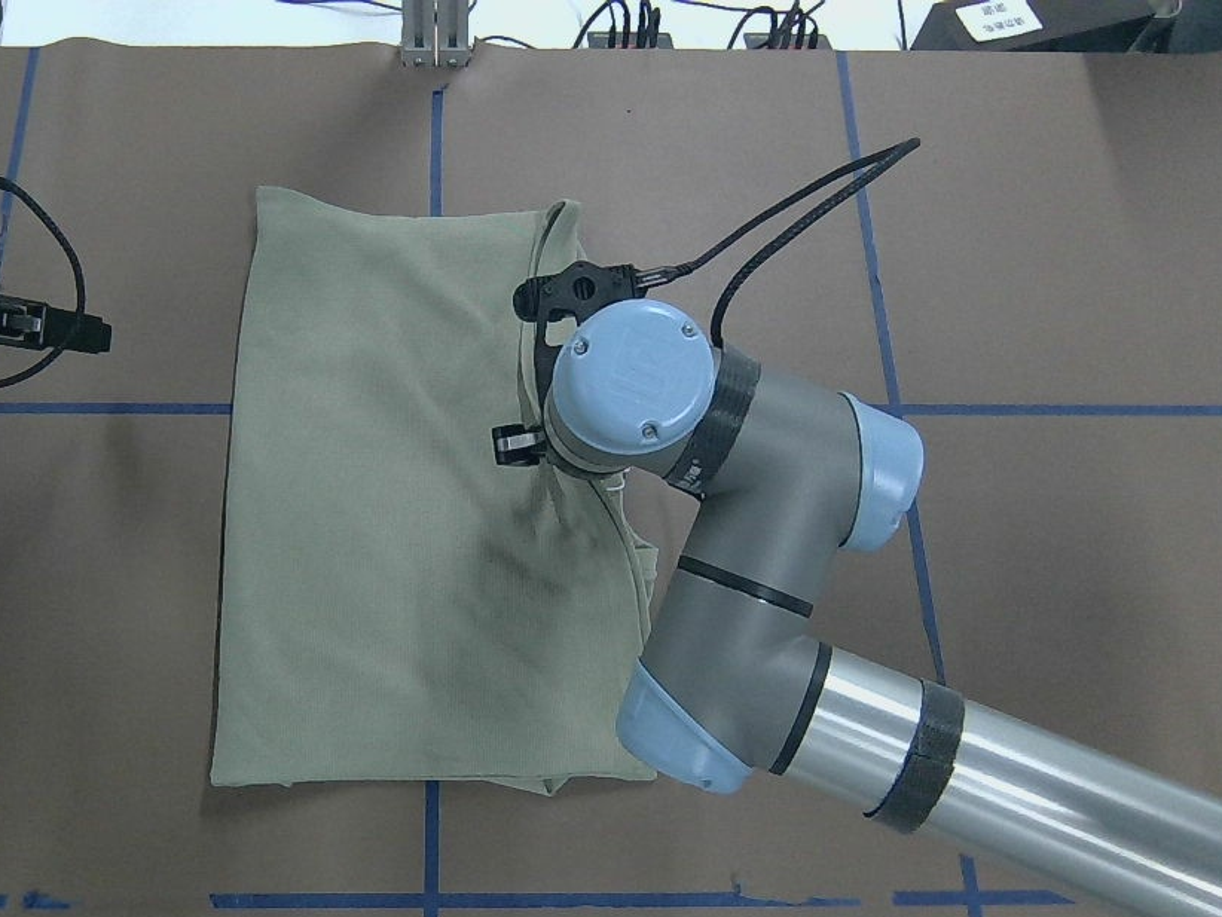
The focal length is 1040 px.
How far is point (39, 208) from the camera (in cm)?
96.9
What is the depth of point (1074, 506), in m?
0.87
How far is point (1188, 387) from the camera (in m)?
0.91
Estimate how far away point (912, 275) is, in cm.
95.0
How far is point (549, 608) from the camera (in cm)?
82.9
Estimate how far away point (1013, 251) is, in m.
0.97
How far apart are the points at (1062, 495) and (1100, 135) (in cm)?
40.3
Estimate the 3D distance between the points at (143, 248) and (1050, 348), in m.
0.83
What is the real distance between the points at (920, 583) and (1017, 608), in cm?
7.8
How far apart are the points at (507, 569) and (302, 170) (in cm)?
44.4
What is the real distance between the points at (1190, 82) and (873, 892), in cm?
87.1
